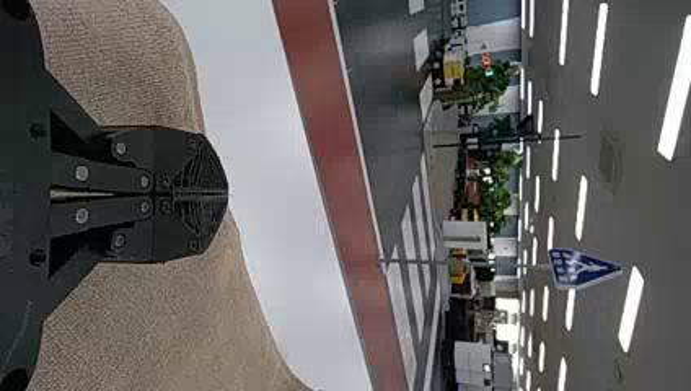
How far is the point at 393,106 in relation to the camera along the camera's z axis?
455.0 centimetres

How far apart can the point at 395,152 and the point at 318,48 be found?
89.68 inches

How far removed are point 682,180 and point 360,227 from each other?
296.5 cm

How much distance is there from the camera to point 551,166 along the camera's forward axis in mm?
8458

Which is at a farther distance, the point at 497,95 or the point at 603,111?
the point at 497,95

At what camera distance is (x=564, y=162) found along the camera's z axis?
7387mm

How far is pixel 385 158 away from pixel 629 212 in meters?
3.125

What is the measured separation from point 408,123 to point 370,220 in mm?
2553

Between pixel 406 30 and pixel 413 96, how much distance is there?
1.056 meters

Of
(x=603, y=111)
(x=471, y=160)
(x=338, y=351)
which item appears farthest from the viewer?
(x=471, y=160)

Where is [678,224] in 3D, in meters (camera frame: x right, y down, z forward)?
(3.124, 0.282, 3.279)

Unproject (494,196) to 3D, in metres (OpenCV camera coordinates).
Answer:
(4.692, 0.072, 11.093)

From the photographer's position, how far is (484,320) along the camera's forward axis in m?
9.553

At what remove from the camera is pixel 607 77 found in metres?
4.893

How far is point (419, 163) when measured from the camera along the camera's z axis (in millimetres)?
6274

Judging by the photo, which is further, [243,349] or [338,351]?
[338,351]

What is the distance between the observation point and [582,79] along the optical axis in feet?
19.692

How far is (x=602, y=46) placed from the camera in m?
4.932

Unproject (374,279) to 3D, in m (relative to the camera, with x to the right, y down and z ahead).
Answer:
(0.276, 0.832, 3.438)

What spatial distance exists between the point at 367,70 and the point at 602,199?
4.239 metres

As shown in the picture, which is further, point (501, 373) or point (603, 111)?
point (501, 373)

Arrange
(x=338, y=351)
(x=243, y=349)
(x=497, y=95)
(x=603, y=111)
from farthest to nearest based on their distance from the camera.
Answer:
(x=497, y=95) > (x=603, y=111) > (x=338, y=351) > (x=243, y=349)

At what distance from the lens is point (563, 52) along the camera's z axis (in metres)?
7.243
